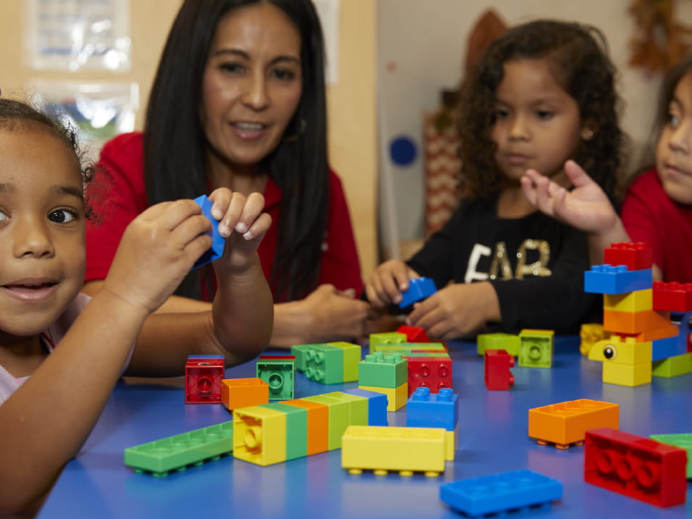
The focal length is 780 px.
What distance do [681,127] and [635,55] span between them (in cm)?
159

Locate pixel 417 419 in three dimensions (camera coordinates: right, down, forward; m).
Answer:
(0.06, 0.14, 0.67)

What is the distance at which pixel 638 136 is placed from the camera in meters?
3.02

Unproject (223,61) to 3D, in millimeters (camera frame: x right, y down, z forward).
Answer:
(-231, -372, 1454)

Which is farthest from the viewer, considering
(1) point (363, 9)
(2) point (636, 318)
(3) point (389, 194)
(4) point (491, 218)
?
(3) point (389, 194)

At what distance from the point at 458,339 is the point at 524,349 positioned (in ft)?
0.86

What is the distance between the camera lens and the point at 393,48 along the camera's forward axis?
2767mm

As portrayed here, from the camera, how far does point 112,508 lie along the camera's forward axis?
52 centimetres

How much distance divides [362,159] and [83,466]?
1531 mm

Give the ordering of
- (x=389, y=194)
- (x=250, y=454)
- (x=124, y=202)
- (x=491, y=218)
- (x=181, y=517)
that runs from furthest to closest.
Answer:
1. (x=389, y=194)
2. (x=491, y=218)
3. (x=124, y=202)
4. (x=250, y=454)
5. (x=181, y=517)

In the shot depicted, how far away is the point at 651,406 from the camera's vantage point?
2.71ft

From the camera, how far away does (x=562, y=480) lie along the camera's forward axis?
0.59 meters

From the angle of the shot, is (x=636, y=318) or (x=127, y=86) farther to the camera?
(x=127, y=86)

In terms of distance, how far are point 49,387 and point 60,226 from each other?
23cm

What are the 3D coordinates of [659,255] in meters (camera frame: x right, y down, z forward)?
(0.59, -0.01, 1.48)

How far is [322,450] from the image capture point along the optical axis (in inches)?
25.4

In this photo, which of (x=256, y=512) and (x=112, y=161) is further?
(x=112, y=161)

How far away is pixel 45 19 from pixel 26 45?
81mm

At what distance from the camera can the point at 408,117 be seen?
9.15 feet

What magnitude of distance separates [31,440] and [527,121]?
1281 millimetres

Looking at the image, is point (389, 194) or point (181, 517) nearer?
point (181, 517)

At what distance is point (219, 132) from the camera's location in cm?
150

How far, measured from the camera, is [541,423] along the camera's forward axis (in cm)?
68
